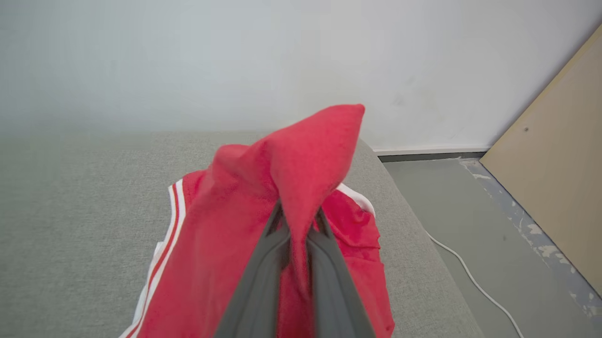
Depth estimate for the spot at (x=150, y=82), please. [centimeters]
51.1

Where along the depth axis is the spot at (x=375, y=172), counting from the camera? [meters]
0.387

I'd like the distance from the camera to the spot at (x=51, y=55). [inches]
17.3

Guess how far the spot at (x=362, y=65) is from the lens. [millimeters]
556

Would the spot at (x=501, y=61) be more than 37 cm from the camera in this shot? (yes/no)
Yes

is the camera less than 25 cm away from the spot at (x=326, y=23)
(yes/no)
No

